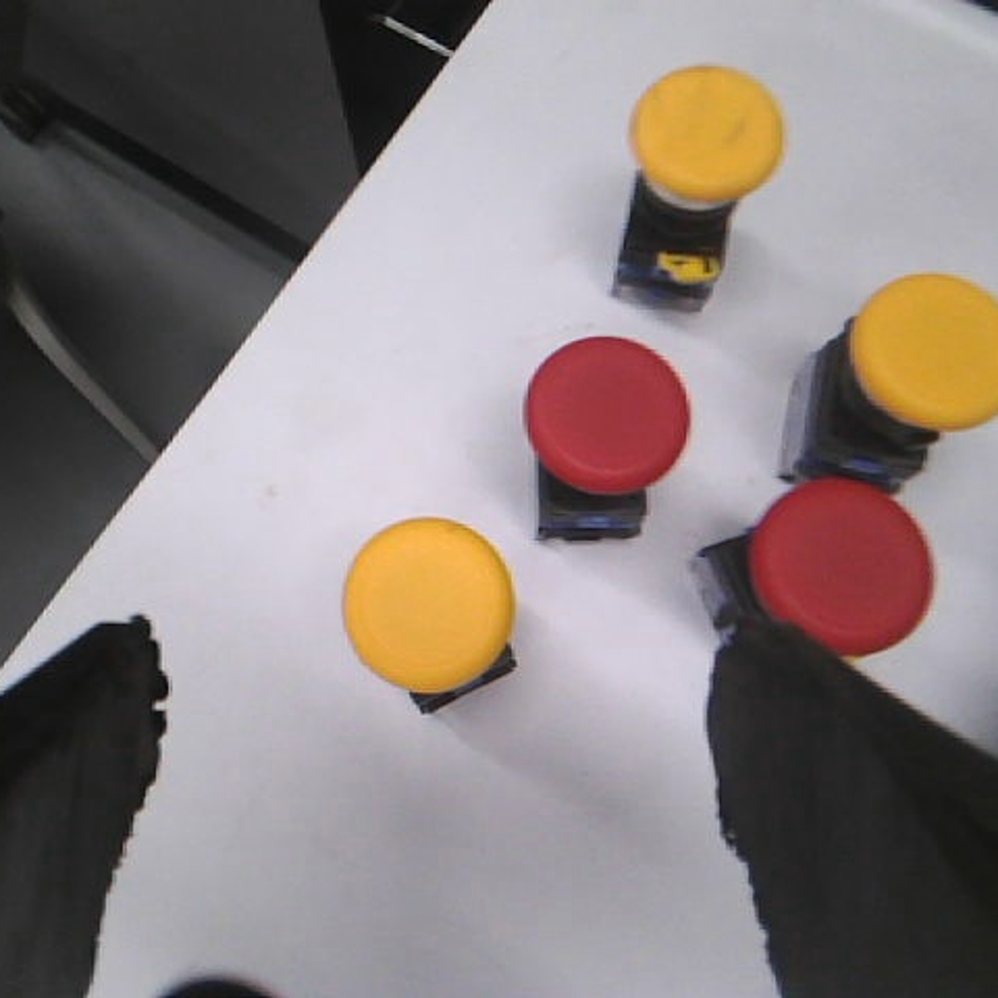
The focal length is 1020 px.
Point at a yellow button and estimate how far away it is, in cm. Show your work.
Pixel: (431, 603)
Opposite edges: (429, 518), (429, 691)
Size in the image = 691 - 518 = 173 px
Actual size ≈ 3.8 cm
Distance from the camera = focal length * actual size / size in the image = 1020 * 3.8 / 173 = 22.4 cm
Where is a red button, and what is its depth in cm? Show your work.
Pixel: (608, 404)
Opposite edges: (527, 415), (689, 415)
Size in the image = 689 - 527 = 162 px
Actual size ≈ 3.7 cm
Distance from the camera = focal length * actual size / size in the image = 1020 * 3.7 / 162 = 23.3 cm
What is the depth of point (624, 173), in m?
0.335
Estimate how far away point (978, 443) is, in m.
0.305
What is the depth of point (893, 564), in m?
0.223
